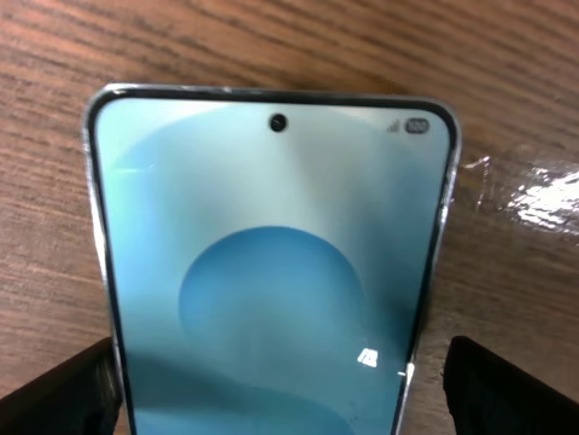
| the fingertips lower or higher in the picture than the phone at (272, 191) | Lower. |
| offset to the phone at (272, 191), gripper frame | Left: 3mm, up: 43mm, forward: 1mm. |
